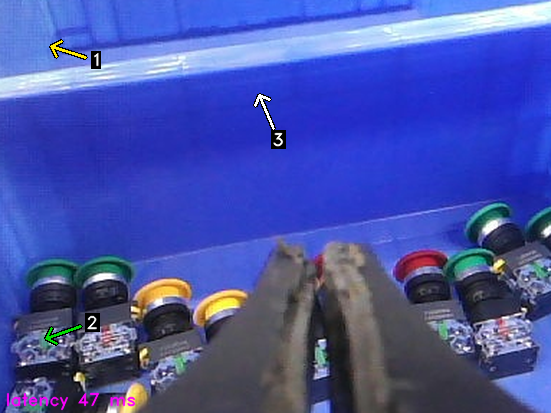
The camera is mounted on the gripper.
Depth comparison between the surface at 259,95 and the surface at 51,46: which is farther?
Given the surface at 259,95 and the surface at 51,46, the farther one from the lens is the surface at 51,46.

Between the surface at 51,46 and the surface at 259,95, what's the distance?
The surface at 259,95 lies at a distance from the surface at 51,46 of about 32.4 centimeters.

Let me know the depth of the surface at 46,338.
Relative to the camera, the surface at 46,338 sits at a depth of 44.5 centimeters.

